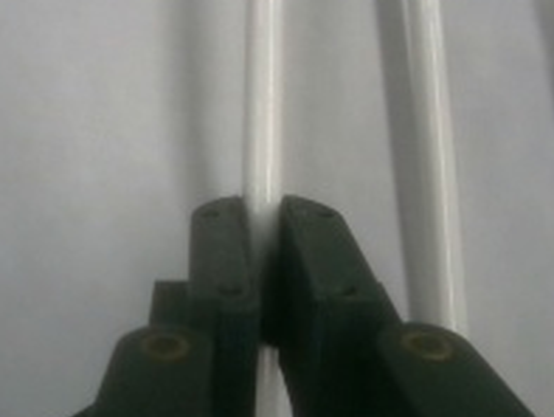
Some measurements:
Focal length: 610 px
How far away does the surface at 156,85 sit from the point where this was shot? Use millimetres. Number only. 127
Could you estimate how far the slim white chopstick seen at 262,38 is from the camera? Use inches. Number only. 5.2
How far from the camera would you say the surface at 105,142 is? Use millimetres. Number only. 124
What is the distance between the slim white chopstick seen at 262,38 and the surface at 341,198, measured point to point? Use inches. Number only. 1.5
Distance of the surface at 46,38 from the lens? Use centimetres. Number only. 12.1
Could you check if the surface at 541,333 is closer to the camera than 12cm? no
